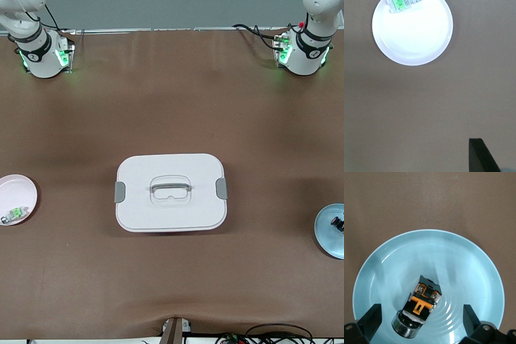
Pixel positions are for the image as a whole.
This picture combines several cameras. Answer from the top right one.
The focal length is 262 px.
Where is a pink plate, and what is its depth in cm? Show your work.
Position in the image: (414, 38)
Endpoints: (372, 25), (452, 25)
Size in the image = 452 - 372 = 80 px
Real size ≈ 18.6 cm
Depth = focal length × real size / size in the image = 262 × 18.6 / 80 = 60.9 cm
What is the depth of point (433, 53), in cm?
61.1
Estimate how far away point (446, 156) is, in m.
0.661
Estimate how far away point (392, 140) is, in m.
0.660
